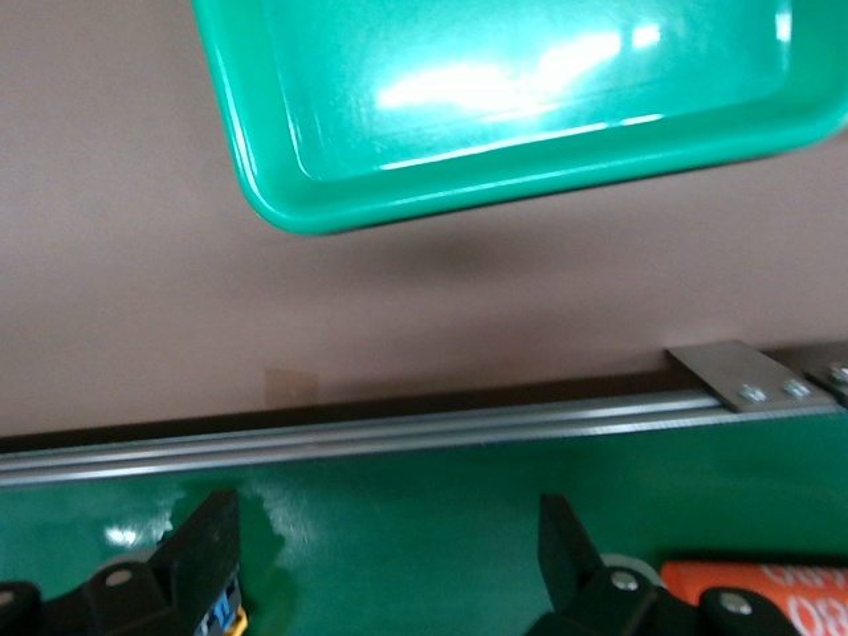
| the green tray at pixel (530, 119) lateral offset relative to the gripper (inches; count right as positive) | 2 |
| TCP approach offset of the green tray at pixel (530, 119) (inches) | 3 |
